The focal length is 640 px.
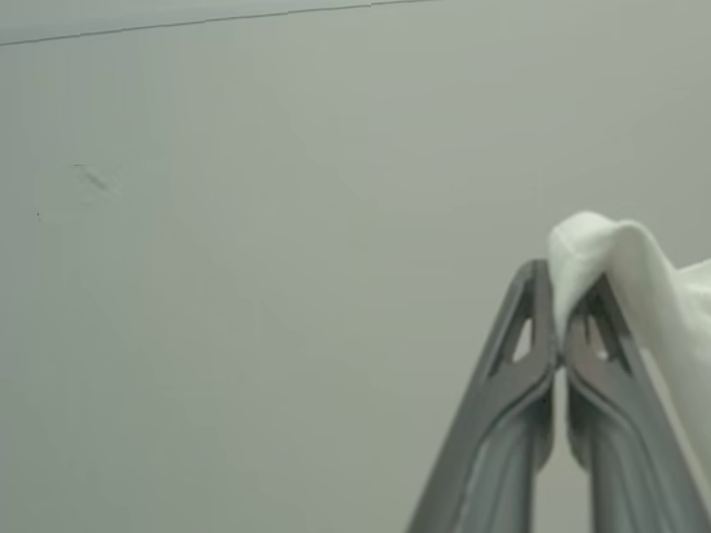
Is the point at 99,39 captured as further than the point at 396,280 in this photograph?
Yes

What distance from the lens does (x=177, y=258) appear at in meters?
0.631

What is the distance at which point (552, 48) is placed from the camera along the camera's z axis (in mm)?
590

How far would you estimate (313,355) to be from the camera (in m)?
0.602

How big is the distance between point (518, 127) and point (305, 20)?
0.228 metres

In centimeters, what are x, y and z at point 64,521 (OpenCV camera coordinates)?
(-23.8, 21.5, 62.2)

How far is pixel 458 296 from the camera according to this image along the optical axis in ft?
1.919

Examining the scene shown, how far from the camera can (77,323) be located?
63.8 cm

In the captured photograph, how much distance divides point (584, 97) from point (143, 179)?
0.417m

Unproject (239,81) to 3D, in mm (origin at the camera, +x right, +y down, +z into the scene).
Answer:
(-104, -175, 638)

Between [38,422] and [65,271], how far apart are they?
0.427ft

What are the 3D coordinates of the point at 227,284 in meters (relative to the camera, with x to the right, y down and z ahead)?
(-0.108, 0.015, 0.621)

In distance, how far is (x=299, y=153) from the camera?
623 mm

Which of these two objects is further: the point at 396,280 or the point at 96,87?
the point at 96,87

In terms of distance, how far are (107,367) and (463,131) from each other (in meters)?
0.378

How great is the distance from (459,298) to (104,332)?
0.311 m

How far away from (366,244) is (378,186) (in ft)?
0.183

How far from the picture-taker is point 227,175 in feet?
2.073

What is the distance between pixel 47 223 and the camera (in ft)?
2.141

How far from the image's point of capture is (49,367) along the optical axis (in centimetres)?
63.7

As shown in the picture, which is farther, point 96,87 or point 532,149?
point 96,87
